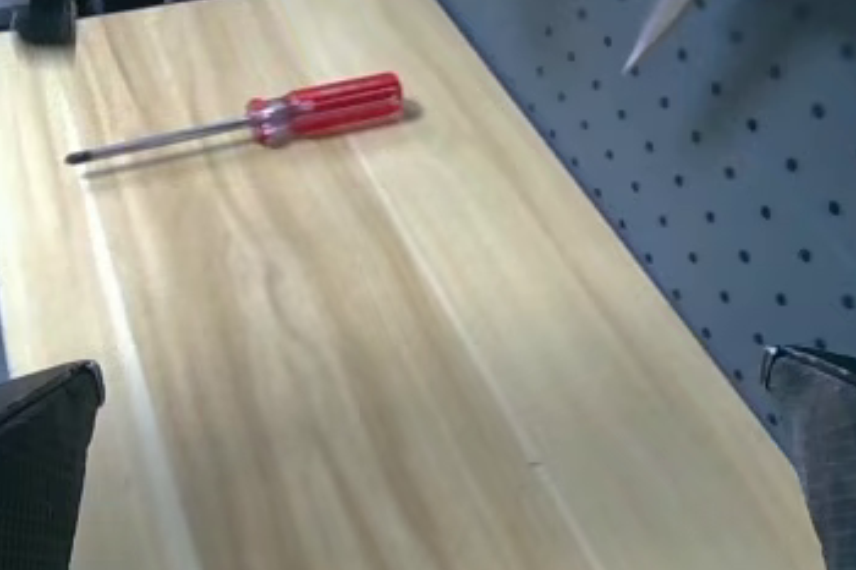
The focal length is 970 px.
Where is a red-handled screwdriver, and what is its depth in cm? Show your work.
Location: (355, 103)
Edges: (75, 163), (402, 93)
Size in pixels = √((402 − 75)² + (163 − 93)²) = 334 px
Physical size ≈ 17.1 cm
Distance from the camera = focal length × physical size ÷ size in pixels = 970 × 17.1 ÷ 334 = 49.7 cm
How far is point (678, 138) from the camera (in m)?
0.408
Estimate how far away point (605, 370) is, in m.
0.405
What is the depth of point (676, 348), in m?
0.414
